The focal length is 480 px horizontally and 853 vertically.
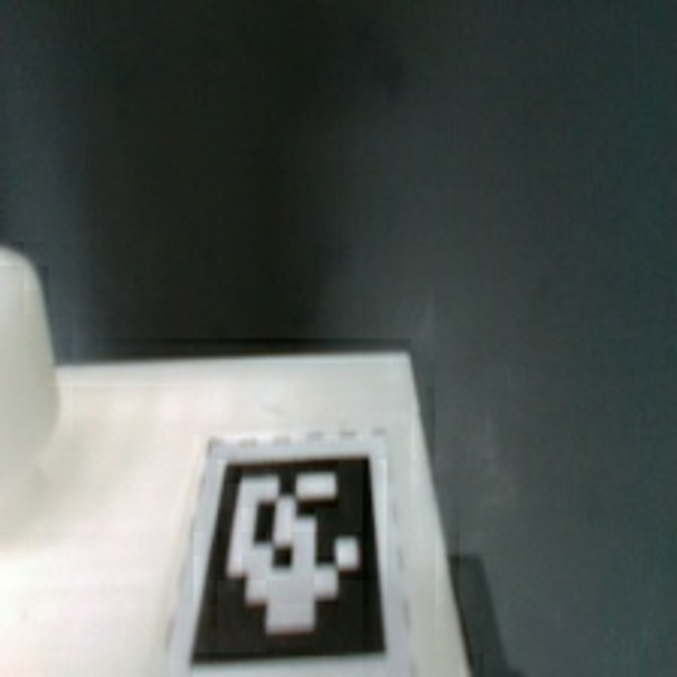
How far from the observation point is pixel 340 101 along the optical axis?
121mm

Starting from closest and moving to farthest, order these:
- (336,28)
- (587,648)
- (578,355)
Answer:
(336,28)
(578,355)
(587,648)

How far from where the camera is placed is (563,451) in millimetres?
151

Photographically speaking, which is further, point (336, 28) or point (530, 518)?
point (530, 518)

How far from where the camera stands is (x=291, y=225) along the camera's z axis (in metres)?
0.128

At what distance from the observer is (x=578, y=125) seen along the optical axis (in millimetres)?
126

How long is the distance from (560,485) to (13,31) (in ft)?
0.551

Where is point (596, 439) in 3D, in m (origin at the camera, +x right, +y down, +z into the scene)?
(0.080, 0.019, 0.151)

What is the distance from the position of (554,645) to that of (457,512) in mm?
51

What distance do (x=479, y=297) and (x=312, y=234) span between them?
4.9 cm

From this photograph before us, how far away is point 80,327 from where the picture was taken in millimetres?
132

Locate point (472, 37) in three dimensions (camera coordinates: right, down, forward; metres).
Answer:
(0.032, -0.041, 0.119)

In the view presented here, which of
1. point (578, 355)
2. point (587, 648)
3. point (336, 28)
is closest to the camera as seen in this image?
point (336, 28)

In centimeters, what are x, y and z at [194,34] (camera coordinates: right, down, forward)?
(-3.6, -4.0, 11.5)

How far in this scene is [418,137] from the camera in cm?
12.4

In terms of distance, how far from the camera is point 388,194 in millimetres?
128

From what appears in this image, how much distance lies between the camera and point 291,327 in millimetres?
135

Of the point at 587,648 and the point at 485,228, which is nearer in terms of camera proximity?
the point at 485,228

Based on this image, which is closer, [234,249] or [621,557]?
[234,249]

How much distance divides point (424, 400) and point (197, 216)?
2.81 inches

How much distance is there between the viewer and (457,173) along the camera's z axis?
0.127 meters

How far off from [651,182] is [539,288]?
33 millimetres

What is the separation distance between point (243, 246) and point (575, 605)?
0.435ft
